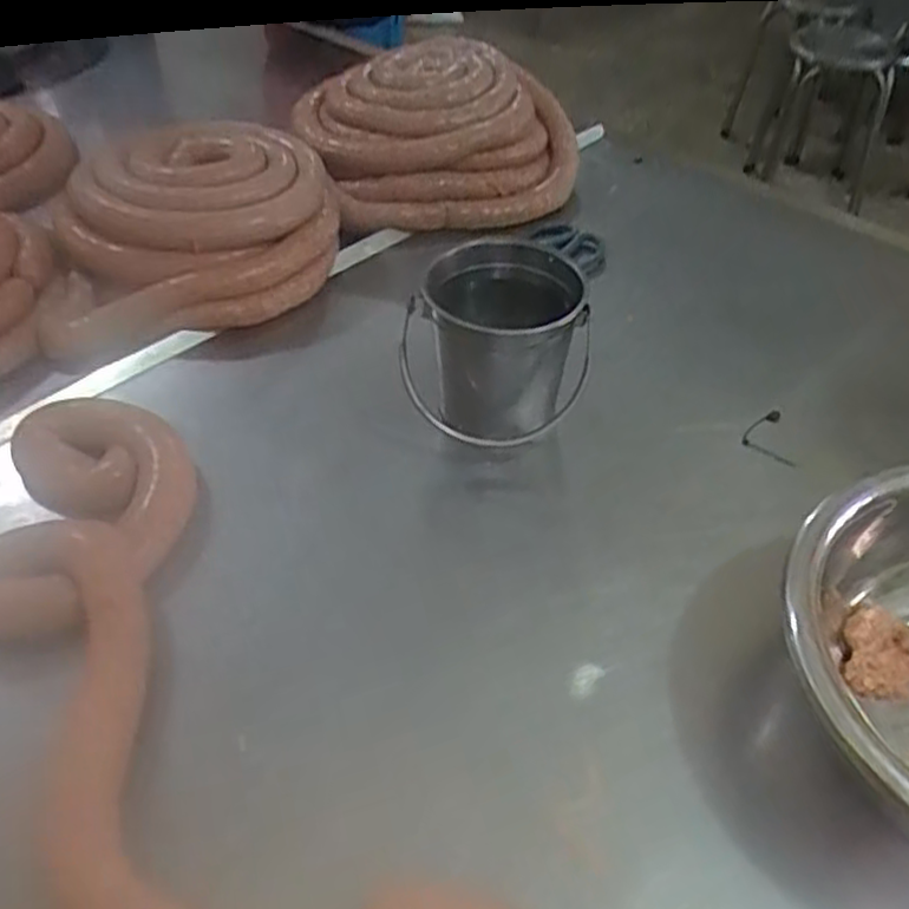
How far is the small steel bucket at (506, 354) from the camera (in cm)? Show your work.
Opposite edges: (495, 237), (495, 448)
True span: about 18.6 cm
Span in pixels = 448 - 237 = 211 px
Focal length: about 820 px
Depth = focal length * true span / span in pixels = 820 * 18.6 / 211 = 72.3 cm
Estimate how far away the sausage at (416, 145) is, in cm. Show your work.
Opposite edges: (294, 132), (575, 132)
True span: about 35.7 cm
Span in pixels = 575 - 294 = 281 px
Depth = focal length * true span / span in pixels = 820 * 35.7 / 281 = 104.2 cm
